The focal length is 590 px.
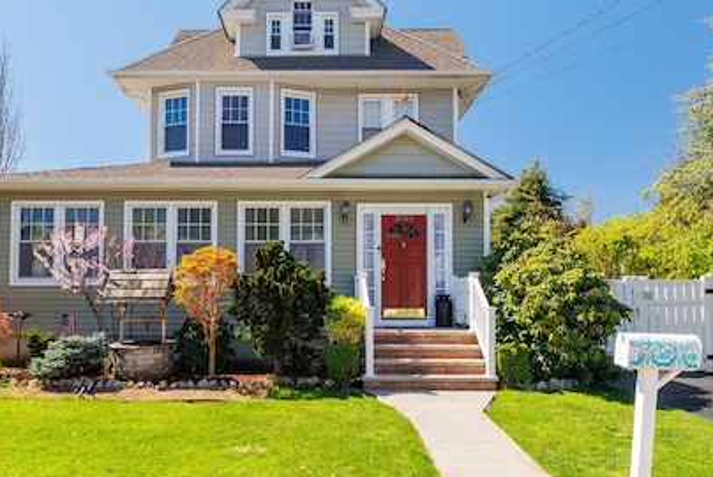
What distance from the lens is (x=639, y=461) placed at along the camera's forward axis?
15.9 feet

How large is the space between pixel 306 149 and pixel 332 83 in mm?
1721

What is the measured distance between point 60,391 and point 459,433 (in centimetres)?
603

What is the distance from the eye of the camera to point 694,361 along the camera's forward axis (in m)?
4.76

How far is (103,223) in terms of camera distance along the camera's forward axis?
38.6 ft

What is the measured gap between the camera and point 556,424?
7897mm

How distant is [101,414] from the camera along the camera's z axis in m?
7.46

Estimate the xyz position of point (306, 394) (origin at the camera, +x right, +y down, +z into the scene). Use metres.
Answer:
(-0.79, 2.38, 9.06)

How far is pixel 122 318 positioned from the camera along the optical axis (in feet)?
32.8

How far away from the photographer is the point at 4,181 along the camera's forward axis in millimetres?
11097

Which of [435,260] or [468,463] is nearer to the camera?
[468,463]

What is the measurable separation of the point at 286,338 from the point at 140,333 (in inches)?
152

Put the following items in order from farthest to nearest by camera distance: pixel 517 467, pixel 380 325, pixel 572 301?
pixel 380 325 > pixel 572 301 > pixel 517 467

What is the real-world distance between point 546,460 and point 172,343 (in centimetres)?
659

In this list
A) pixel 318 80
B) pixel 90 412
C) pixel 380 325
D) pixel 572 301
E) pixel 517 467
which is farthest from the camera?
pixel 318 80

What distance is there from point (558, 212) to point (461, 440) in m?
19.0

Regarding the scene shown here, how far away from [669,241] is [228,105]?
11029 mm

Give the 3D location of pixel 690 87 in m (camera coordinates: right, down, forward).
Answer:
(6.84, -3.14, 12.89)

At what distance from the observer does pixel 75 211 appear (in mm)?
11787

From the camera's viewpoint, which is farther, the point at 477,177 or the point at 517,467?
the point at 477,177

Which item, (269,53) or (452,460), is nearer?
(452,460)

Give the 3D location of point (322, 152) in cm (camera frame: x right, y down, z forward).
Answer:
(-87, -210, 1434)

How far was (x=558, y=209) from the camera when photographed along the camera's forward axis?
2500cm
